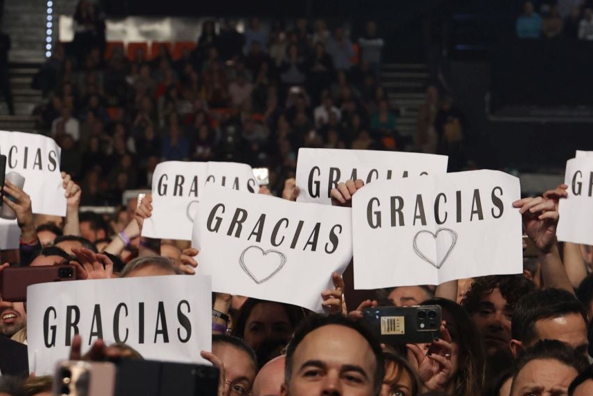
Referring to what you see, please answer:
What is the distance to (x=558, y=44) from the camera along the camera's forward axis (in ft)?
67.6

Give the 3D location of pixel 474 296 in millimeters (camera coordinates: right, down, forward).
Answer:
(799, 443, 7201)

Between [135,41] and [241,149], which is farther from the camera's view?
[135,41]

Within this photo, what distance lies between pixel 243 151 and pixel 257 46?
2.65 metres

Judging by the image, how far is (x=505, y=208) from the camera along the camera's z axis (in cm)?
709

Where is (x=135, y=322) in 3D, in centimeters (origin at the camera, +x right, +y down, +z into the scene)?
(-53, 41, 532)

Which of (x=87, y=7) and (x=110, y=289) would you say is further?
(x=87, y=7)

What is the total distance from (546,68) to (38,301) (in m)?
15.9

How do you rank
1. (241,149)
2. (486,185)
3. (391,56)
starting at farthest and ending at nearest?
1. (391,56)
2. (241,149)
3. (486,185)

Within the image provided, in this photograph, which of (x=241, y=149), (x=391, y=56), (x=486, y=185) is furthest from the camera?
(x=391, y=56)

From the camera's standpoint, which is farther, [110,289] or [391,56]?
[391,56]

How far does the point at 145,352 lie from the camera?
5306 mm

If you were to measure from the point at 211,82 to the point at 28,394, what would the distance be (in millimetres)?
16473

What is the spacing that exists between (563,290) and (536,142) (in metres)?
14.2

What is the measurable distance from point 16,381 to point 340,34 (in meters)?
17.6

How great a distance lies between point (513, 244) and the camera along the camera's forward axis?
704 centimetres

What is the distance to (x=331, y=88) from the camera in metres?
20.7

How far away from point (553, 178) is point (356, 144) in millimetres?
2597

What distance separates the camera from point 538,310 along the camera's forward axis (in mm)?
6239

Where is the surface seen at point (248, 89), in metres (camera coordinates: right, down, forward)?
(-0.62, -1.41, 20.87)

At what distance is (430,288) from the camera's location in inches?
304

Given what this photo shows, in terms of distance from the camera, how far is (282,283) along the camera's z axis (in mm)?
6846

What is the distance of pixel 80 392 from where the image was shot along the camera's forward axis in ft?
10.3
